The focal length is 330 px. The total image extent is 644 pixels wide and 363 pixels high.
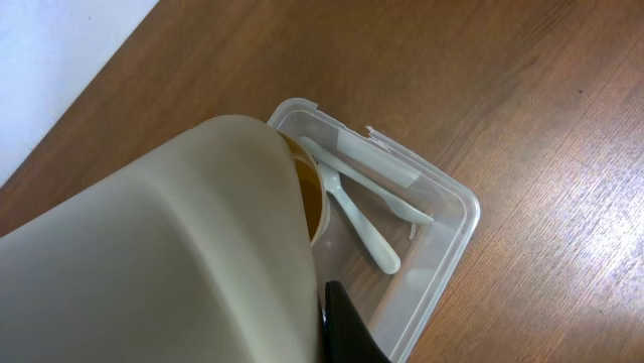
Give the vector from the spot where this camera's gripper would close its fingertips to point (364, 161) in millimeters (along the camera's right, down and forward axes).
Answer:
(43, -54, 230)

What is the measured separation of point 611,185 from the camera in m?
0.34

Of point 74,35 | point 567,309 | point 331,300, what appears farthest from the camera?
point 74,35

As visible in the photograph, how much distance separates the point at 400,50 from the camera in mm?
379

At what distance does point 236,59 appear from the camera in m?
0.39

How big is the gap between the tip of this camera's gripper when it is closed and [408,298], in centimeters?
27.4

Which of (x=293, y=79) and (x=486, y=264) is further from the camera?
(x=293, y=79)

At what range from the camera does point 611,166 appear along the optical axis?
1.120 ft

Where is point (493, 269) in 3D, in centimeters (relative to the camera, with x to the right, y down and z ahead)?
(17.7, 9.1, 33.7)

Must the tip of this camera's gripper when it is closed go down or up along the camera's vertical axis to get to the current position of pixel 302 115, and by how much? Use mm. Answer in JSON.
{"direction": "up", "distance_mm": 90}

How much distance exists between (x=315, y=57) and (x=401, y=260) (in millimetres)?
251

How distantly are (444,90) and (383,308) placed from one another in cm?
24.8

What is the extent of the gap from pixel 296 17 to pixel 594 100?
349 millimetres

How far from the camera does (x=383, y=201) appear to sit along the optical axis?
35.3 cm

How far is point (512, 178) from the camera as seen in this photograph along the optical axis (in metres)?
0.35

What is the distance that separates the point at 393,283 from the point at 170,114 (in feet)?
1.06

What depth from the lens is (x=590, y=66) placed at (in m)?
0.36

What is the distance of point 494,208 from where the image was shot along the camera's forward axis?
34.5 cm

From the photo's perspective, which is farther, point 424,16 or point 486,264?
point 424,16

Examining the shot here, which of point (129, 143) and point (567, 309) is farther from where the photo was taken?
point (129, 143)

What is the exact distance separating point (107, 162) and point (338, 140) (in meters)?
0.29

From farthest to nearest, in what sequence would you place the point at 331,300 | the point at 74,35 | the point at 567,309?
1. the point at 74,35
2. the point at 567,309
3. the point at 331,300

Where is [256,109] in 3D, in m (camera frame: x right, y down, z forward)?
(-0.078, -0.085, 0.383)

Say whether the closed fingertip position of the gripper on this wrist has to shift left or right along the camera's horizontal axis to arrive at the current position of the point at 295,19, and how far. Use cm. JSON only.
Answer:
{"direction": "left", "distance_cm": 3.2}

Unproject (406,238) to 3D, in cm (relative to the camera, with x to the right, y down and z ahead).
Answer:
(8.8, 5.9, 34.6)

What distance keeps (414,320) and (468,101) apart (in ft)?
0.80

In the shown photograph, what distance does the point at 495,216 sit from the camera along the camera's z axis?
344mm
